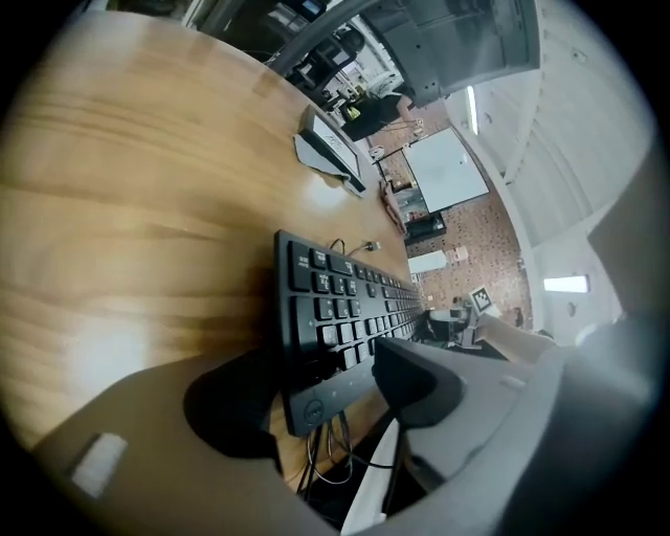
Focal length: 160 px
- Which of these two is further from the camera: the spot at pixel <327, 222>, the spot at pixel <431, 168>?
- The spot at pixel <431, 168> lies farther out.
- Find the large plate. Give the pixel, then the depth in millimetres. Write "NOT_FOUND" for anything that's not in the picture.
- NOT_FOUND
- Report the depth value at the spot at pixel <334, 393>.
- Estimated at 92 millimeters.
